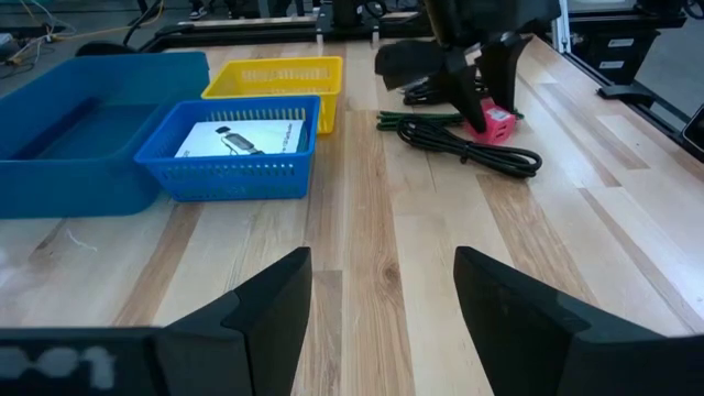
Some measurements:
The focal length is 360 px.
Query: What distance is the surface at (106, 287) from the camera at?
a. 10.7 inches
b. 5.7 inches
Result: a.
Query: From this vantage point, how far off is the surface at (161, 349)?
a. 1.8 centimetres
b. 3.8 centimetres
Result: b.
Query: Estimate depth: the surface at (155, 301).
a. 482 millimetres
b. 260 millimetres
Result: b.
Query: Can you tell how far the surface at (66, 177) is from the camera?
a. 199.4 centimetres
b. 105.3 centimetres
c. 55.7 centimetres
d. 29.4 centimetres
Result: d.
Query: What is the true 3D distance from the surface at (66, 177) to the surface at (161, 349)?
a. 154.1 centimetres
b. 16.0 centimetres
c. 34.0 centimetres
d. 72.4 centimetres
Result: c.
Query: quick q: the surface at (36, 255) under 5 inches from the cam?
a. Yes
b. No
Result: b.
